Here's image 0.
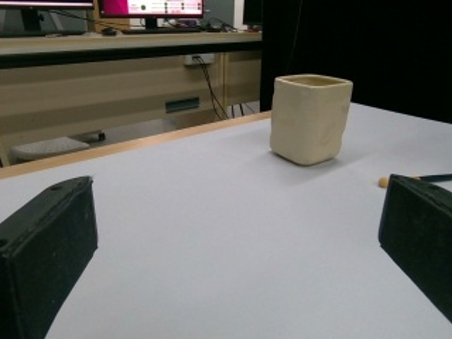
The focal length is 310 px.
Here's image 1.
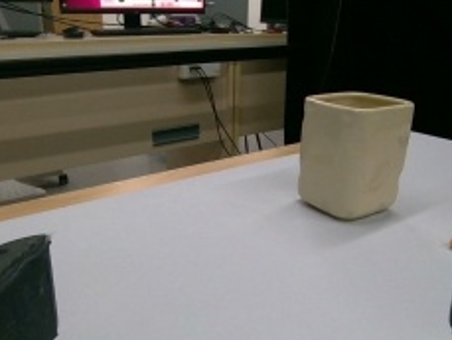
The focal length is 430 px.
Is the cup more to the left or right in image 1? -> right
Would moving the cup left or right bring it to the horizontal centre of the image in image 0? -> left
